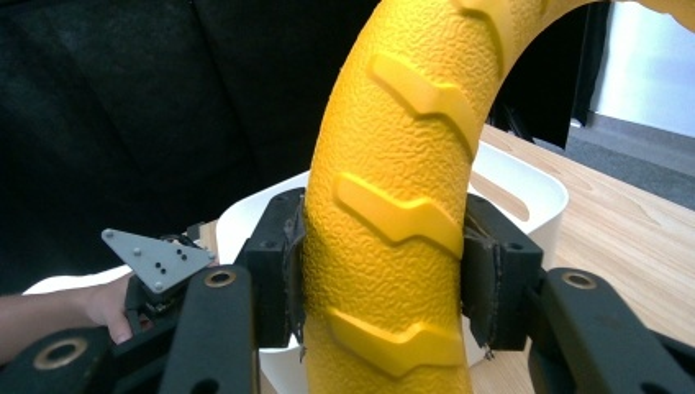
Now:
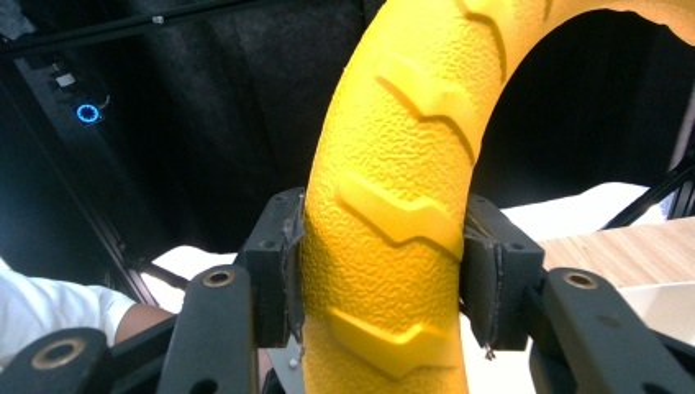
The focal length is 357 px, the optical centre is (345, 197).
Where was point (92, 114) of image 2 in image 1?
out of view
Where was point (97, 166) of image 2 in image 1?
out of view
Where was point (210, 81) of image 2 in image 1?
[33, 86]
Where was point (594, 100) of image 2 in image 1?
hidden
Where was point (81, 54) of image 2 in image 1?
out of view
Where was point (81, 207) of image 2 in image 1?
out of view
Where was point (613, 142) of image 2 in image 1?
hidden
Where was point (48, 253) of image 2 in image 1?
out of view
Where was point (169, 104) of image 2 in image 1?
out of view
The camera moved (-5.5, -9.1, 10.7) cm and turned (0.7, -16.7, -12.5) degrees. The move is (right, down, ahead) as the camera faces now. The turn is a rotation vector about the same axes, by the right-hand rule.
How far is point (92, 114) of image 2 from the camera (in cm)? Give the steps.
Same point in image 1: out of view, so can't triangulate
Depth by eye ≈ 113.8 cm
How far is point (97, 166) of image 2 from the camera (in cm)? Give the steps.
Same point in image 1: out of view, so can't triangulate
Depth by eye ≈ 124.6 cm
